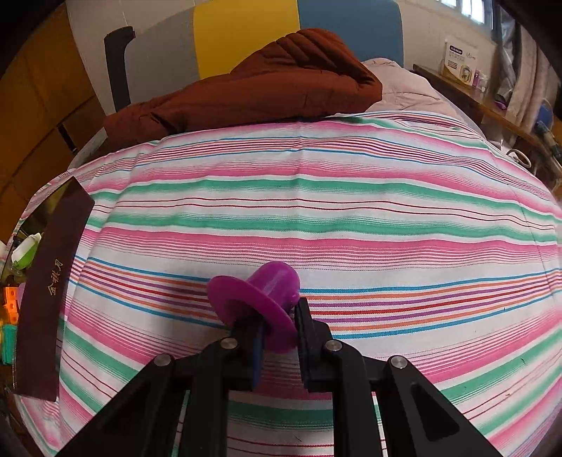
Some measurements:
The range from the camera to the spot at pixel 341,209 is 6.7 in.
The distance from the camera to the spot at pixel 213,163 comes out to 8.6 in.
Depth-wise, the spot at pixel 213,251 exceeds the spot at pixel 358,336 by 1.6 in.
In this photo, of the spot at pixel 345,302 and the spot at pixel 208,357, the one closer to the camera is the spot at pixel 208,357.
